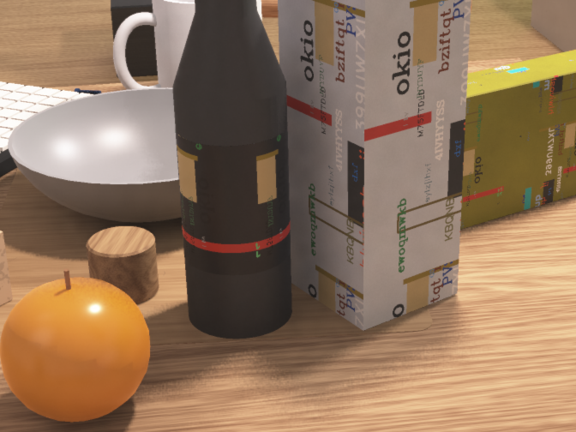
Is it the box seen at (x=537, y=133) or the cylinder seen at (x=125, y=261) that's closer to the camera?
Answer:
the cylinder
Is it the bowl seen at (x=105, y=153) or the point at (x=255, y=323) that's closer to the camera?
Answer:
the point at (x=255, y=323)
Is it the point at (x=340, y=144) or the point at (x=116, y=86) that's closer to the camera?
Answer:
the point at (x=340, y=144)
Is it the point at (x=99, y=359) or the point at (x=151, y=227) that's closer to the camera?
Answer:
the point at (x=99, y=359)
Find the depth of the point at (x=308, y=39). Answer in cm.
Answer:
59 cm
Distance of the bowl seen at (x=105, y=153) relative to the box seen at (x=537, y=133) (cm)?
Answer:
32 cm
